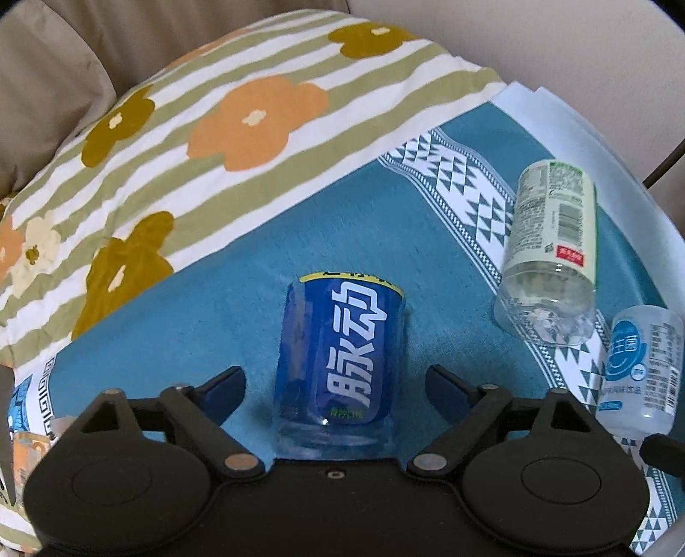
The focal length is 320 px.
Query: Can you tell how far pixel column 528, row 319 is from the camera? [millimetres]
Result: About 175 mm
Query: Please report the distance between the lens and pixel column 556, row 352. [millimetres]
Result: About 173 mm
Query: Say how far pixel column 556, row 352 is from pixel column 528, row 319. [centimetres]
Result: About 3.4 cm
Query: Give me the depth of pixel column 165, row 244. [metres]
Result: About 0.478 m
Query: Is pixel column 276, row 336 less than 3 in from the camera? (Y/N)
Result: N
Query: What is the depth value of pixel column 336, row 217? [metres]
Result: About 0.229 m
